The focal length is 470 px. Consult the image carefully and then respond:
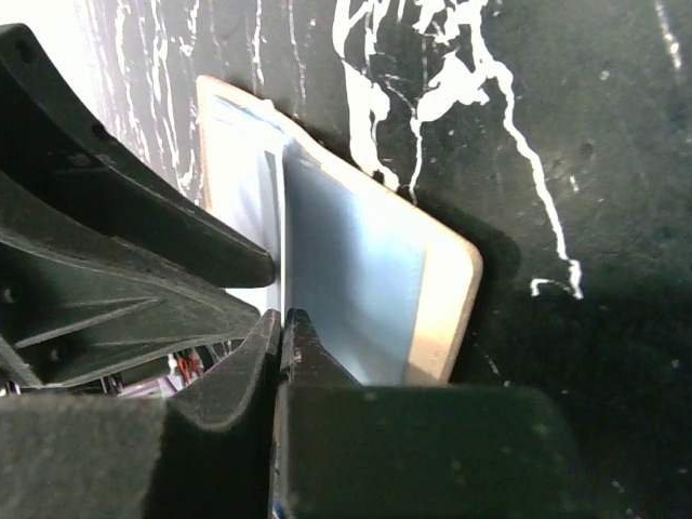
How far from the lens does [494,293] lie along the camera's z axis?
10.2 centimetres

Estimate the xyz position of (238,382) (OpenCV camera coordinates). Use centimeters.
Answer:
(-2.0, 2.2, 8.3)

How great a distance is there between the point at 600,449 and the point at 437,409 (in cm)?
7.4

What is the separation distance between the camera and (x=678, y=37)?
6.5cm

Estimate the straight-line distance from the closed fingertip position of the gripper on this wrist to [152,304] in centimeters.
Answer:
4.4

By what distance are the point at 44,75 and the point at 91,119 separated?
0.062 ft

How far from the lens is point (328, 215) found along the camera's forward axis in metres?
0.143

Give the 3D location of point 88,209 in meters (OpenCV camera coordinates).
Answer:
(-0.090, -0.018, 0.157)

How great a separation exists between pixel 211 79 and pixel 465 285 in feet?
0.505

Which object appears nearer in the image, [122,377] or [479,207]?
[479,207]

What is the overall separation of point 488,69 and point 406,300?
0.181ft

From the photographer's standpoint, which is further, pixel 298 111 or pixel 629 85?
pixel 298 111

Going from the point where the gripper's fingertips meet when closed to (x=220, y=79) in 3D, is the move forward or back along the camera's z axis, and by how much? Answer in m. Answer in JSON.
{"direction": "forward", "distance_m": 0.052}

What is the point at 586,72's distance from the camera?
76 mm

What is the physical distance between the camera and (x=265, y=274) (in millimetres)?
178

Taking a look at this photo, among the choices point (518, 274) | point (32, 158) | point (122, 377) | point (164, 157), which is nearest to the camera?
point (518, 274)

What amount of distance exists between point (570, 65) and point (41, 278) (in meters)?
0.152

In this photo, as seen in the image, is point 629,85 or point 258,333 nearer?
point 629,85

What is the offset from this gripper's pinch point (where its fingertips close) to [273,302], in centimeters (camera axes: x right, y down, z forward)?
(-1.1, -0.1, 4.6)

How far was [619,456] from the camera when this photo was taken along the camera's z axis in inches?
3.44

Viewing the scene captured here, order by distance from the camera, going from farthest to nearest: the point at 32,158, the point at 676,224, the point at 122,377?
the point at 122,377 > the point at 32,158 > the point at 676,224

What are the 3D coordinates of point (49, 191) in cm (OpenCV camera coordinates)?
(-10.2, -2.3, 15.2)

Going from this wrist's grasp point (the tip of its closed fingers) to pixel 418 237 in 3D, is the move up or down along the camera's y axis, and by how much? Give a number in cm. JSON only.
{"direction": "up", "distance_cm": 2.4}

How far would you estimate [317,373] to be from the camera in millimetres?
89

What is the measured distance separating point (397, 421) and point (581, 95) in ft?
0.220

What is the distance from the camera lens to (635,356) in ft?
0.264

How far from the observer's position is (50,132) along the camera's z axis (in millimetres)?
143
